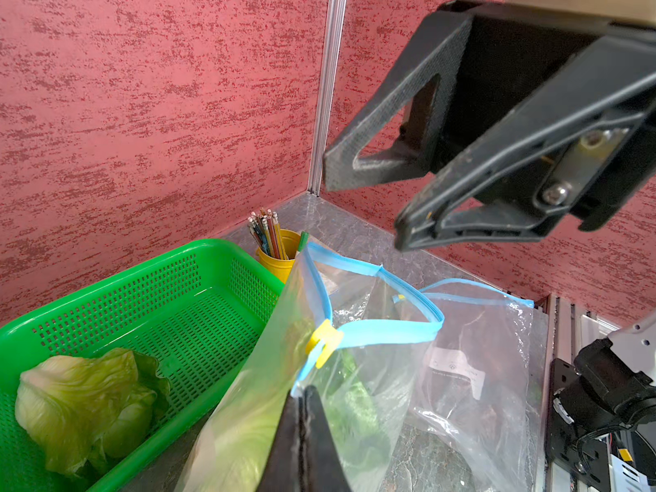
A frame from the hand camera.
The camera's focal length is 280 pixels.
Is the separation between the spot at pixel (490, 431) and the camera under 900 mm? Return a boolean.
true
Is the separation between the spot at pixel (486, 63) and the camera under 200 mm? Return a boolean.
true
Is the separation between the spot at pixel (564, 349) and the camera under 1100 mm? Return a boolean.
true
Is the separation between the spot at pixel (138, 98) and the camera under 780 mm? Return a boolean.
true
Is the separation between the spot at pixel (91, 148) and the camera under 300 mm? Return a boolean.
false
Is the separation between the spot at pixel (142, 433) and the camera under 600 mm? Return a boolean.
true
